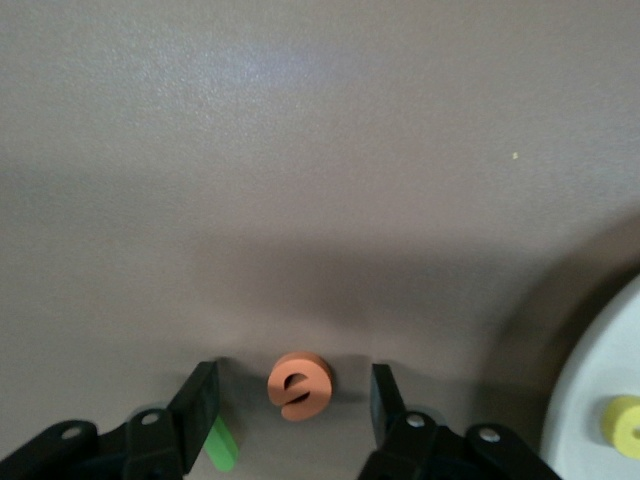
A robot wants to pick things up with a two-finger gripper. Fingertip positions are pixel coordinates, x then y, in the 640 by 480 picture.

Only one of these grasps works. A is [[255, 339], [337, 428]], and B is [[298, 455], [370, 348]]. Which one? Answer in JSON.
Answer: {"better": "A", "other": "slips"}

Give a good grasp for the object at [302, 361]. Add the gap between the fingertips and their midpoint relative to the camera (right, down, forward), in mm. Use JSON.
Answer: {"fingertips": [[244, 374], [357, 389]], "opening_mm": 47, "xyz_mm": [-9, 58, 159]}

